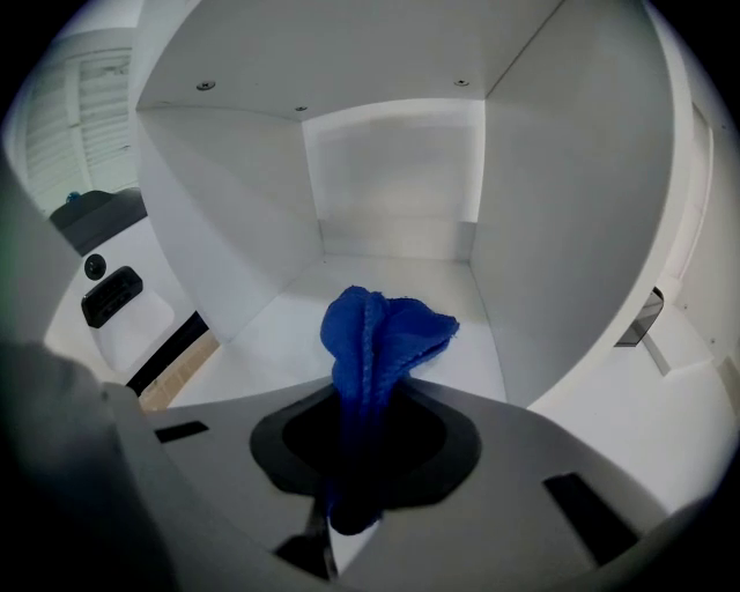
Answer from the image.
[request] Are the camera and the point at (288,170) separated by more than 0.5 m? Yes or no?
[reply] No
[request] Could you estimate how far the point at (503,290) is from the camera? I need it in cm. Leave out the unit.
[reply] 12.7
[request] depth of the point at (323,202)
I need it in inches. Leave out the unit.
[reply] 11.7
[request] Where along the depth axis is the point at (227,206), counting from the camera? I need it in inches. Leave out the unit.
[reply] 5.4
